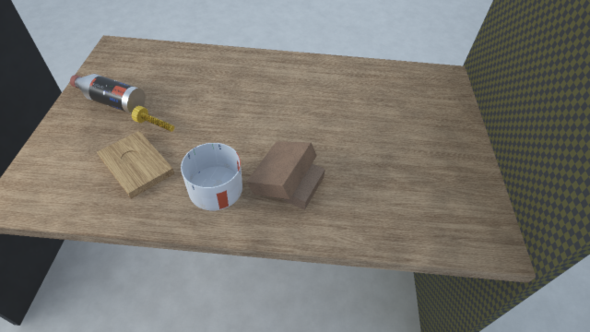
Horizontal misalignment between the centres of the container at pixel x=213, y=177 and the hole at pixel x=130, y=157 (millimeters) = 200
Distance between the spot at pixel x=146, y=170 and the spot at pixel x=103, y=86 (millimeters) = 261
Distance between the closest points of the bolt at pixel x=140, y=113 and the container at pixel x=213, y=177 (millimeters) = 133
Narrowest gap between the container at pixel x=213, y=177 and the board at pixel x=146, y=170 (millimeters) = 43
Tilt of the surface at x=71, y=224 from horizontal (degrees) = 0
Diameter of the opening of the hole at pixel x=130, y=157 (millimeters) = 39
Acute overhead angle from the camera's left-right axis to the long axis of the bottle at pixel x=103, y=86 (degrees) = 22
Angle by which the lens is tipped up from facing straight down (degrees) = 39
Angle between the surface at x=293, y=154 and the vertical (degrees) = 64
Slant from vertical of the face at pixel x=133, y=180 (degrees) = 90
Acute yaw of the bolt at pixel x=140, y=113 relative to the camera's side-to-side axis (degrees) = 27
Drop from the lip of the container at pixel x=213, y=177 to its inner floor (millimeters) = 74
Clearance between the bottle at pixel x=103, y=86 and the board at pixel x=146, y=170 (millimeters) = 67
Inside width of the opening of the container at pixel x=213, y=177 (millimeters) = 112
